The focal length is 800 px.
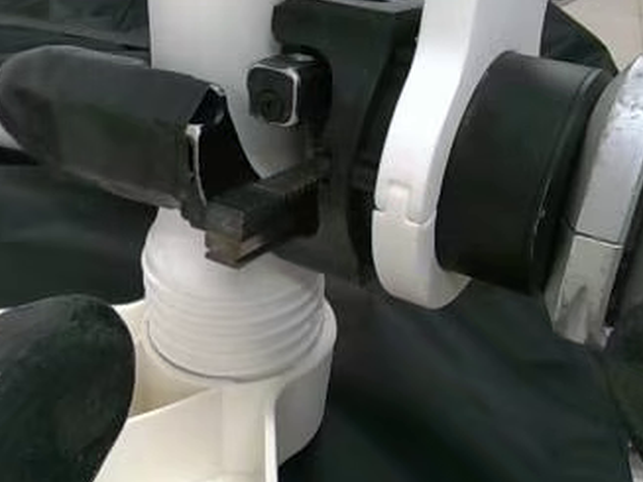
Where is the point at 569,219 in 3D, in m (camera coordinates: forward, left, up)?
(0.148, -0.046, 0.004)

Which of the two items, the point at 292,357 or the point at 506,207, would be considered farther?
the point at 292,357

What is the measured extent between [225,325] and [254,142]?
49 mm

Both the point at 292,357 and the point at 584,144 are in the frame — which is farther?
the point at 292,357

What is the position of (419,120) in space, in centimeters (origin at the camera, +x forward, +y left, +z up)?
(15.1, -1.8, 2.2)

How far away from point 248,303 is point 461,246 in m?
0.064

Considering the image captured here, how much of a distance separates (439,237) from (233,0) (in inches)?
2.70

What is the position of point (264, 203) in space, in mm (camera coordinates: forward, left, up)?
(155, 11, 7)

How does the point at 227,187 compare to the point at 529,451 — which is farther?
the point at 529,451

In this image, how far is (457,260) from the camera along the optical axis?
0.160 metres

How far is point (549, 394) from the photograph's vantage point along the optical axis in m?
0.255

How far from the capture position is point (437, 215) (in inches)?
6.17

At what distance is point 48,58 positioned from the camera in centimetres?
17.6

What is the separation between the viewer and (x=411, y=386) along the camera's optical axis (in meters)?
0.254

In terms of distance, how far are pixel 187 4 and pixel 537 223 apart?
0.297ft

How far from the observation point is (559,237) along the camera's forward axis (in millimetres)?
152

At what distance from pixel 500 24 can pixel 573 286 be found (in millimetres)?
51

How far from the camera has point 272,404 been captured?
205mm

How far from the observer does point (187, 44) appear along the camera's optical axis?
181mm

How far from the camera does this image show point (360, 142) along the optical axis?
164 mm
